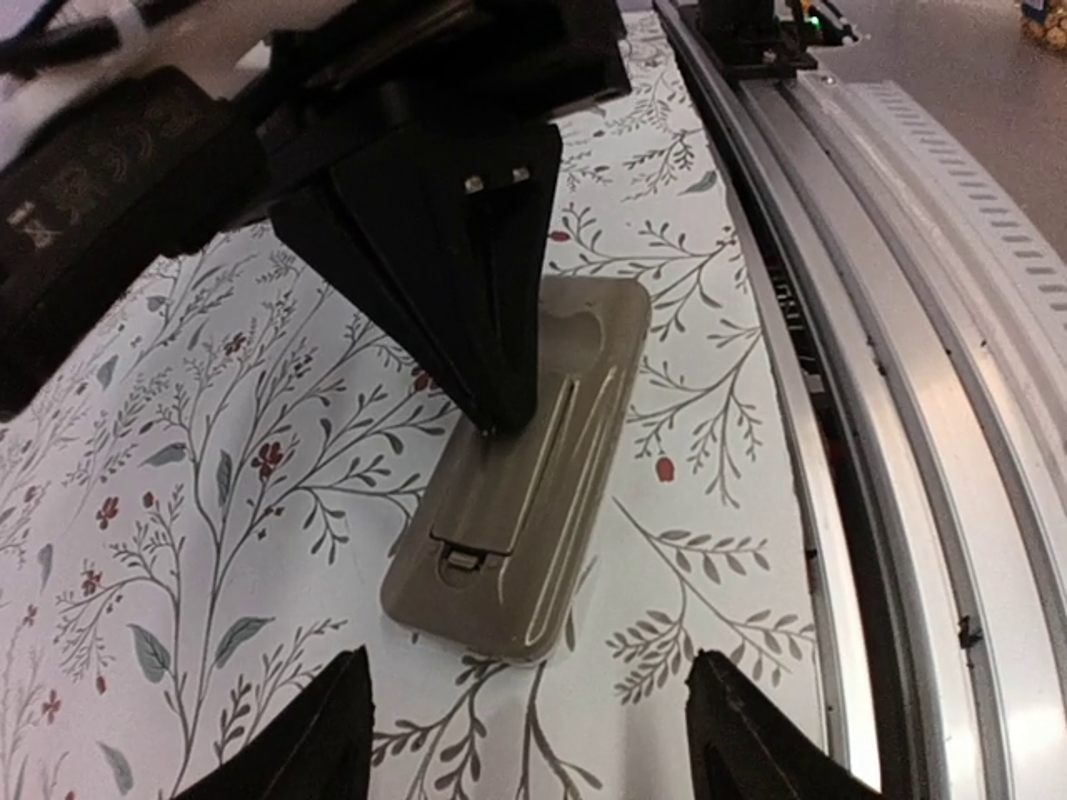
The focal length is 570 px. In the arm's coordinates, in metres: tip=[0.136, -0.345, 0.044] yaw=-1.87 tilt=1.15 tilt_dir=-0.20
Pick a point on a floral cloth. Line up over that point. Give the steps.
Floral cloth: pixel (212, 482)
Going straight down, the gripper lands at: (569, 710)
Error right in the picture ≈ -0.140 m
Error up in the picture ≈ 0.082 m
Picture right, in the arm's axes = (cos(yaw), sin(yaw)) = (cos(-1.87), sin(-1.87)) = (-0.295, -0.956)
Picture up, in the arm's axes = (-sin(yaw), cos(yaw)) = (0.956, -0.295)
Move = error right · picture right + error up · picture up = -0.140 · (-0.295, -0.956) + 0.082 · (0.956, -0.295) = (0.120, 0.110) m
Goal = tip + move = (0.136, -0.345) + (0.120, 0.110) = (0.256, -0.235) m
Length of the move = √(0.120² + 0.110²) = 0.163 m
Lined up before moving (within 0.02 m)? 0.163 ≥ 0.02, so no
